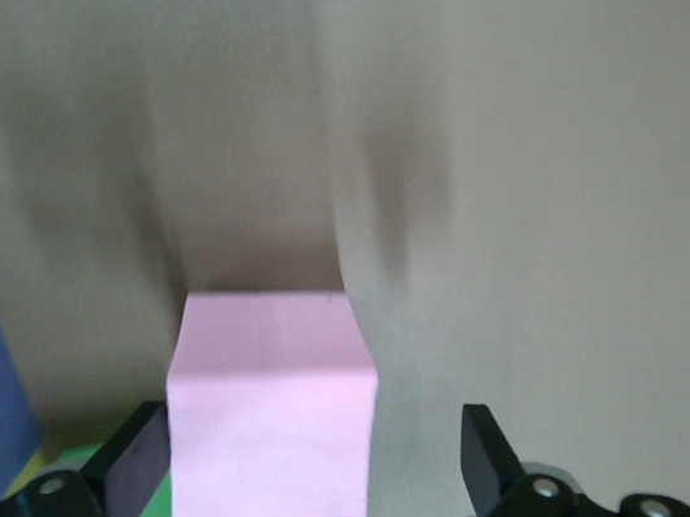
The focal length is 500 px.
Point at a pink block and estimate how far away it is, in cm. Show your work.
Position in the image: (272, 413)
Endpoints: (169, 421), (372, 416)
Span in pixels = √((372 − 169)² + (421 − 416)²) = 203 px
Physical span ≈ 6.0 cm
Depth = focal length × physical span / span in pixels = 500 × 6.0 / 203 = 14.8 cm
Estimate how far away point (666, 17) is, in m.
0.18
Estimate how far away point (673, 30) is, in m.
0.18
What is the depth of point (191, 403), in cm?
14.1
